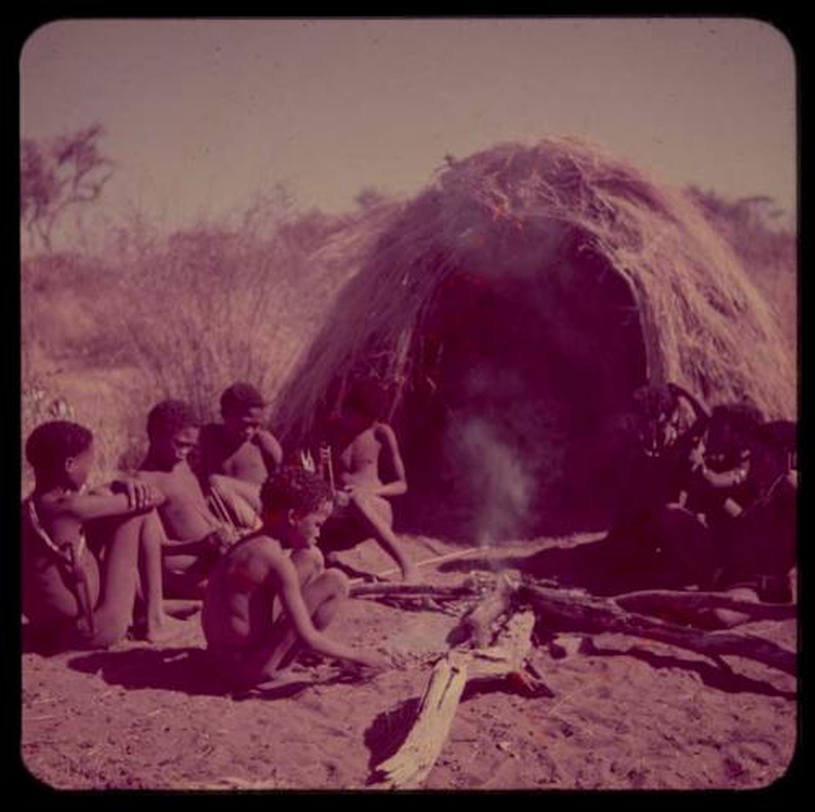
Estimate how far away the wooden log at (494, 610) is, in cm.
378.5
